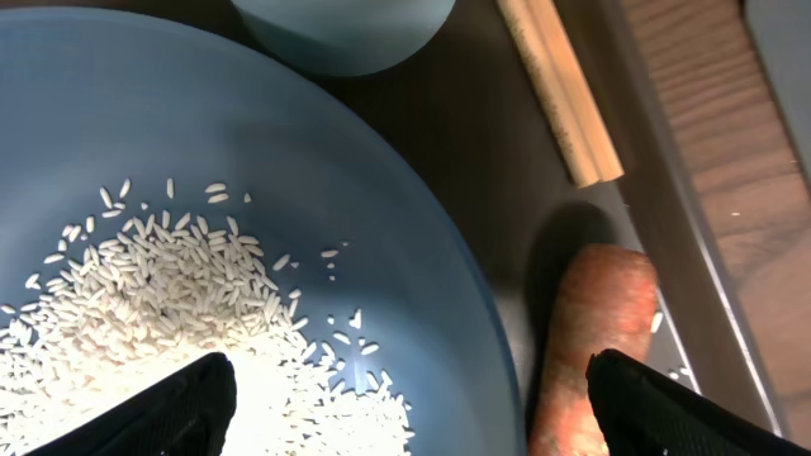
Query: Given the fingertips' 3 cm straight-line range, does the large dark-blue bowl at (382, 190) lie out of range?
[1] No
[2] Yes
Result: [2] Yes
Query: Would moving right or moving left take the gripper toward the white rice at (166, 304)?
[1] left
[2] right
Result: [1] left
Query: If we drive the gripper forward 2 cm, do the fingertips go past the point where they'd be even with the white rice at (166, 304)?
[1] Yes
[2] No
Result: [2] No
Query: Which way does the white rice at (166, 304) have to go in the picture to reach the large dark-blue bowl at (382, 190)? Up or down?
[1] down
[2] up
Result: [2] up
